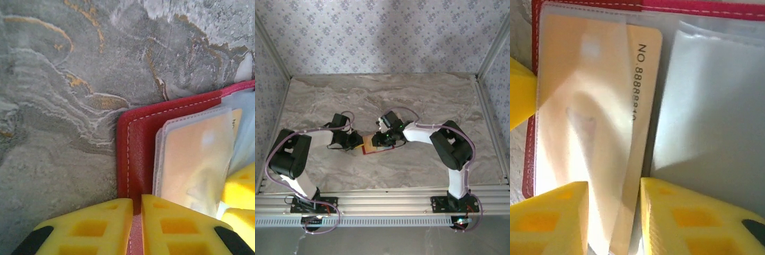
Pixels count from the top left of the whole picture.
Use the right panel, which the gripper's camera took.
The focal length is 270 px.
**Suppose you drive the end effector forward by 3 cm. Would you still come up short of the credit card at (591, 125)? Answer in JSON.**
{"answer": false}

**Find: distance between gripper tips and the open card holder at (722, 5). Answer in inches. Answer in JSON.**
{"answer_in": 2.7}

